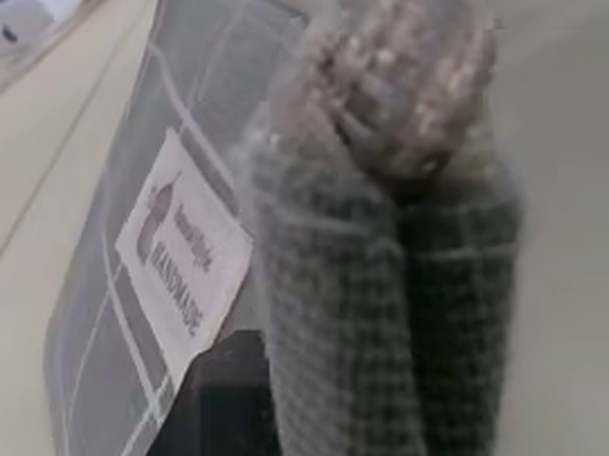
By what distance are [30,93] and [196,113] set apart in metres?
0.332

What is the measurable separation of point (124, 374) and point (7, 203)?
0.813 ft

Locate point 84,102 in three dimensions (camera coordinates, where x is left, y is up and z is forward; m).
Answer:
(0.097, 0.055, 0.386)

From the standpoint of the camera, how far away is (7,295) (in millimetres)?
301

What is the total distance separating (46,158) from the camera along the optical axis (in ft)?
1.199

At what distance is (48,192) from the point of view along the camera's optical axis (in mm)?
342

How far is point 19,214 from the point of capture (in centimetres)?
34.3

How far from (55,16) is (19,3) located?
0.080 feet

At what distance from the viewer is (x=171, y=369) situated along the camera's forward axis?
11.8 cm

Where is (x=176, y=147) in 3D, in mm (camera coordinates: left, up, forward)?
(20, 12, 137)

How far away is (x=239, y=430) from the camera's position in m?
0.069

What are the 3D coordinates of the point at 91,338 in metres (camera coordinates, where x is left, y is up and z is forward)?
(0.038, -0.020, 0.154)

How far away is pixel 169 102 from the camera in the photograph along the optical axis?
0.479ft

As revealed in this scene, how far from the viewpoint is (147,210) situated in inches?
5.54

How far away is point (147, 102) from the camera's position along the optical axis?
0.518ft
